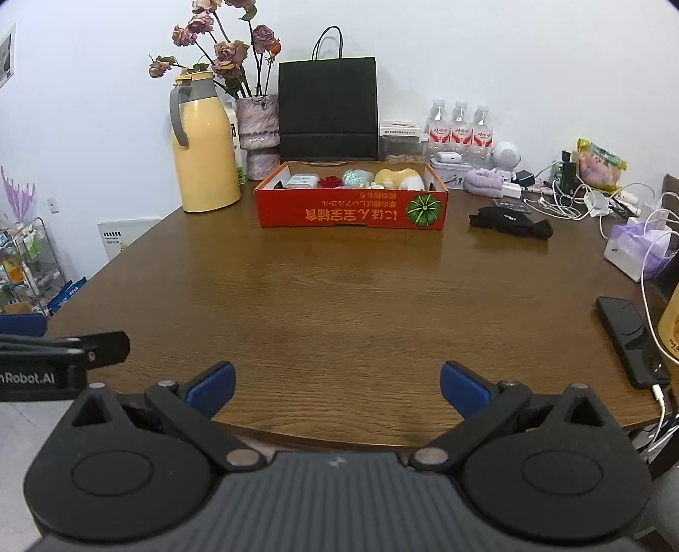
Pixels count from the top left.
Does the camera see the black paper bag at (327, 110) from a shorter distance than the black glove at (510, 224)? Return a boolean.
false
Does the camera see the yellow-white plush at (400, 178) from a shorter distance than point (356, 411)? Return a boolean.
false
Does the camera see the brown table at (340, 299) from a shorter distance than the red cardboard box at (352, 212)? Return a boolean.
true
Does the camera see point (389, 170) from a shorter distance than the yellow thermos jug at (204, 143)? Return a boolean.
false
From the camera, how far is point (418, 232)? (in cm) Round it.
approximately 53 cm
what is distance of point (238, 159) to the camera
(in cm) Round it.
approximately 79 cm
